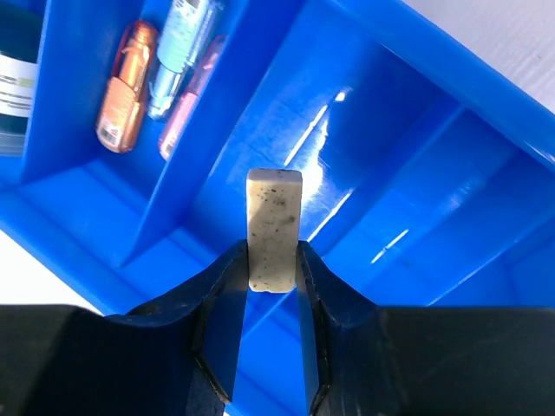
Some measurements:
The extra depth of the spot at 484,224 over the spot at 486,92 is 9.3 centimeters.
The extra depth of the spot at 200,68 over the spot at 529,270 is 2.8 centimeters.
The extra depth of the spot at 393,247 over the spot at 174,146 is 4.5 centimeters.
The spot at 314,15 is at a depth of 16.7 centimeters.
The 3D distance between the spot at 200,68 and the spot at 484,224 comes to 17.7 centimeters.
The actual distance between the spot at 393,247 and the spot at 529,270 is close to 6.8 centimeters.
